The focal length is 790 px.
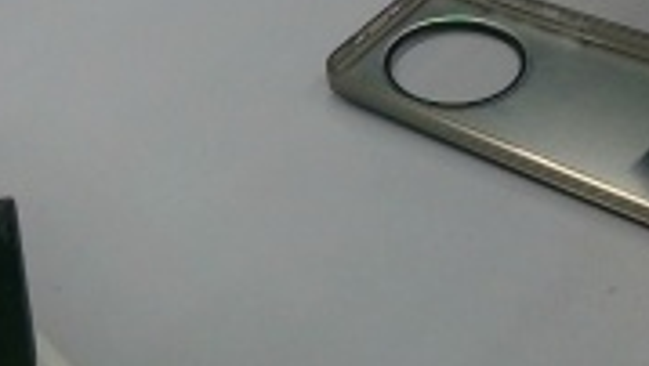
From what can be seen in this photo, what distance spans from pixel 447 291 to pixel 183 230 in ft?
0.297

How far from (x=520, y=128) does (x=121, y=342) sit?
151 millimetres

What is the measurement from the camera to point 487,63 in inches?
12.03

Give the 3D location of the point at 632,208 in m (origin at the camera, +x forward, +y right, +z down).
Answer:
(0.241, 0.095, 0.008)

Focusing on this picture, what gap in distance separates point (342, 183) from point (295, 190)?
0.016 metres

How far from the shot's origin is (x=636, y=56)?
0.966ft

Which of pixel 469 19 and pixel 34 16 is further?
pixel 34 16

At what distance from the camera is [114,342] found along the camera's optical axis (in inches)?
9.14

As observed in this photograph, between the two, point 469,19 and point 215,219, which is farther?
point 469,19

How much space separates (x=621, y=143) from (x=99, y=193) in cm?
18.2

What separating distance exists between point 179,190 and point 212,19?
0.360 feet

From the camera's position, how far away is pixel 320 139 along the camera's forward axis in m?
0.286

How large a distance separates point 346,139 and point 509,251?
77mm

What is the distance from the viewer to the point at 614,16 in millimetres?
316

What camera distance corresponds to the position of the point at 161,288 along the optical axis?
24.5 cm

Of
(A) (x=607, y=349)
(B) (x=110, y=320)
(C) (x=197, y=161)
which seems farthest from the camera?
(C) (x=197, y=161)

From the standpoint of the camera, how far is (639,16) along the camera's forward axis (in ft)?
1.029

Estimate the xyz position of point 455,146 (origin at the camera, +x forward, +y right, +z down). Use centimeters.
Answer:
(27.4, 4.6, -1.3)

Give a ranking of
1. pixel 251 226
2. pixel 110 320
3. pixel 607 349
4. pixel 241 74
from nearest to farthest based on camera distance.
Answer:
pixel 607 349 < pixel 110 320 < pixel 251 226 < pixel 241 74

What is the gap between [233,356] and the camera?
223 millimetres

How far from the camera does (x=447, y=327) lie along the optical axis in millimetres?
221

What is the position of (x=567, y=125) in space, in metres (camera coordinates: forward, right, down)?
(0.273, 0.085, -0.020)

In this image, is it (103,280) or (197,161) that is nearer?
(103,280)
